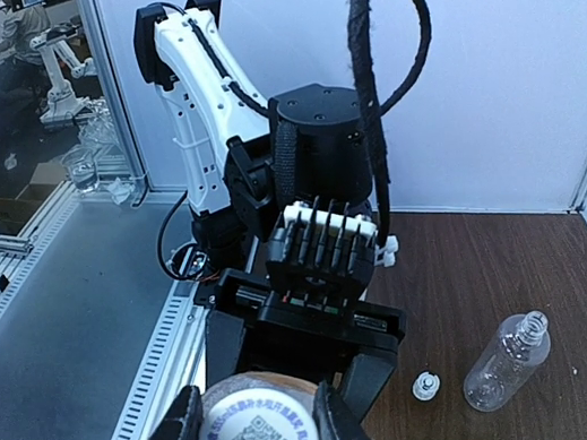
> In this picture, how far from the camera is the white cap at (259, 430), in cm? Tell me briefly.
From the lens, the white cap at (259, 430) is about 7.9 centimeters away.
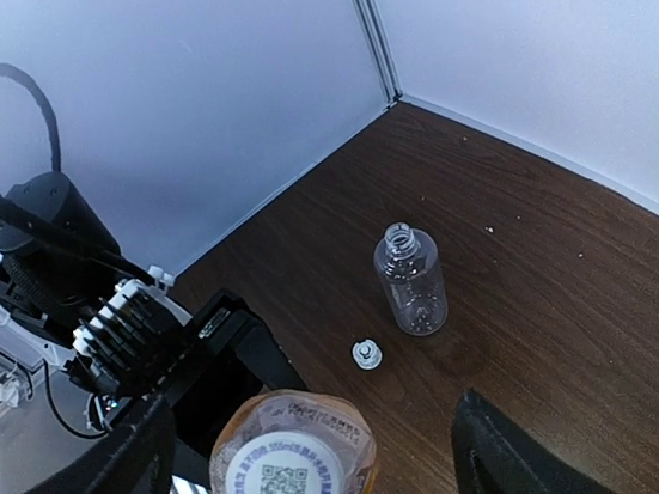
> In this picture, how far from the camera is the white cap at (286, 461), in cm? Tell me briefly.
From the lens, the white cap at (286, 461) is about 8.8 centimeters away.
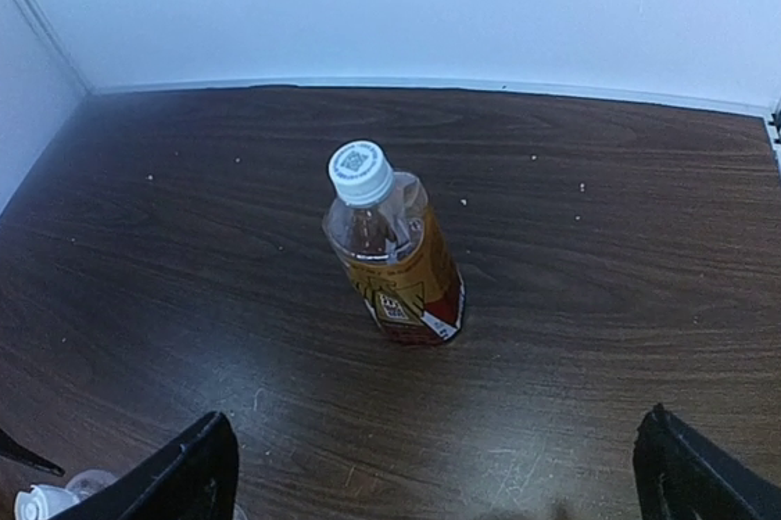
> In this picture, how far from the camera is the bottle at (382, 228), in cm? Tell me briefly.
From the lens, the bottle at (382, 228) is about 25.2 centimeters away.
